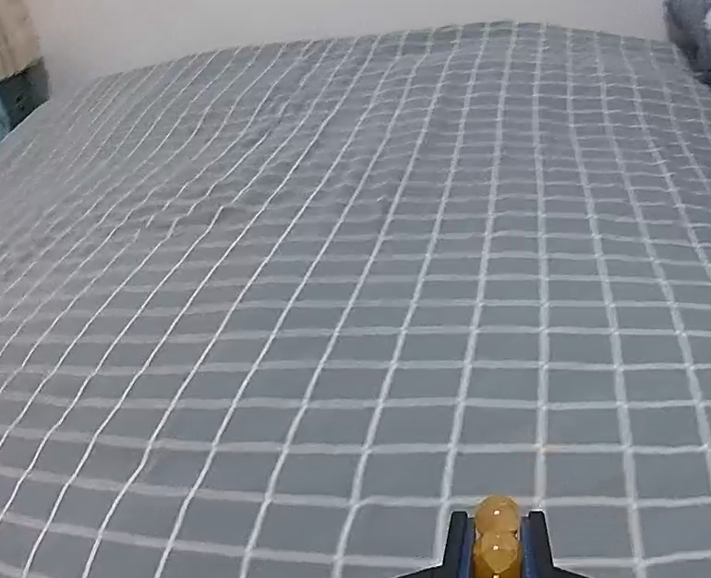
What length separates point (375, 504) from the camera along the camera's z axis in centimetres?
28.0

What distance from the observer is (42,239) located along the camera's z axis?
27.26 inches

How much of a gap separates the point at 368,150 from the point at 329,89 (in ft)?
0.835

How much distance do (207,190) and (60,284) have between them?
0.697 feet

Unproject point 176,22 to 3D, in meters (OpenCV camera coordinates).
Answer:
(-0.419, -0.585, 1.113)

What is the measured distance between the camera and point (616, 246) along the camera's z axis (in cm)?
46.4

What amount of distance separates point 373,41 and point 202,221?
580 millimetres

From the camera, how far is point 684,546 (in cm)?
22.0

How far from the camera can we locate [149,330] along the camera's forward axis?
0.461m

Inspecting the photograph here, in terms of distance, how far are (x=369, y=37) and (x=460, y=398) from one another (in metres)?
0.886

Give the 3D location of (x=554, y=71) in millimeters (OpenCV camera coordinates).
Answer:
(290, -355, 817)

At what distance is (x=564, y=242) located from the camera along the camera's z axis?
1.573ft

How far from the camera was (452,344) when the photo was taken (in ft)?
1.252

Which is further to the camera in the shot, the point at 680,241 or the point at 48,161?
the point at 48,161

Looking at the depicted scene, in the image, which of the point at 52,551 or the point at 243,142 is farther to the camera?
the point at 243,142

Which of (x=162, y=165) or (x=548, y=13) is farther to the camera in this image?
(x=548, y=13)

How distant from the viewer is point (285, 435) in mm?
335

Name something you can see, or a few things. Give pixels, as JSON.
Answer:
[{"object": "amber bead bracelet", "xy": [498, 576]}]
